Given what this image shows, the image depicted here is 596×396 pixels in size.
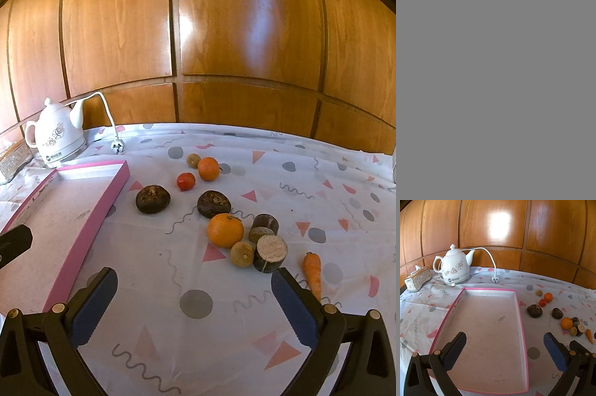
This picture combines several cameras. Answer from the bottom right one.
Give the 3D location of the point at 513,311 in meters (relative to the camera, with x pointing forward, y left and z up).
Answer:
(0.270, -0.047, -0.039)

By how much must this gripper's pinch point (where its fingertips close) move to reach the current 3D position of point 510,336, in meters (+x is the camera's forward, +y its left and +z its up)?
(0.072, -0.019, -0.044)

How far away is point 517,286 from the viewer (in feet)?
1.27

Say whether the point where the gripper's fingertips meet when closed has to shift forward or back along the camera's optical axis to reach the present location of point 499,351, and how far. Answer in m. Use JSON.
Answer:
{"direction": "forward", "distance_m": 0.041}

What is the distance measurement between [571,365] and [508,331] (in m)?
0.18

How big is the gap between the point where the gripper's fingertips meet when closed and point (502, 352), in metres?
0.08

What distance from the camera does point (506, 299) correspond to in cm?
31.7

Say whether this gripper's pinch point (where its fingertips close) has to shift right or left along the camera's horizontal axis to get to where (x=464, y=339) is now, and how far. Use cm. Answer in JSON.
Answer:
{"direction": "left", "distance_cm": 5.0}

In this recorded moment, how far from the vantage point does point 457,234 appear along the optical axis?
1.393 ft

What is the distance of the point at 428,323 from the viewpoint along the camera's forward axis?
8.62 inches

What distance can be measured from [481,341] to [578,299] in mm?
506

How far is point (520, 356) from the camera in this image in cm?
15.9

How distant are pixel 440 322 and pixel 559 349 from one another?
282mm

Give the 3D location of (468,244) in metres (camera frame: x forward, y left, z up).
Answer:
(0.459, 0.177, 0.318)

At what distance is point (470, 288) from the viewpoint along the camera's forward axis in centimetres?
32.7

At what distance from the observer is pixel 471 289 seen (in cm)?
32.7

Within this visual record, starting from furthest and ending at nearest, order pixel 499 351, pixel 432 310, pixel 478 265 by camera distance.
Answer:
1. pixel 478 265
2. pixel 432 310
3. pixel 499 351

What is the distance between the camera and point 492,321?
236 millimetres

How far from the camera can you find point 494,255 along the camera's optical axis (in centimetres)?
48.7

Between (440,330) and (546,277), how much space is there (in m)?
0.56

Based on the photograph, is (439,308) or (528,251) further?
(528,251)

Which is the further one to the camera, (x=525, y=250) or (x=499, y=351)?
(x=525, y=250)

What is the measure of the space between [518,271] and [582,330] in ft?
1.38

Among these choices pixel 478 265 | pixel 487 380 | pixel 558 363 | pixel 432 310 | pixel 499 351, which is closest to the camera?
pixel 558 363

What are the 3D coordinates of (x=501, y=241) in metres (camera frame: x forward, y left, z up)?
(0.435, -0.012, 0.305)

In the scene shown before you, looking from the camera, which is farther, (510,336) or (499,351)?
(510,336)

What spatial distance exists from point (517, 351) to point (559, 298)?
33.2 centimetres
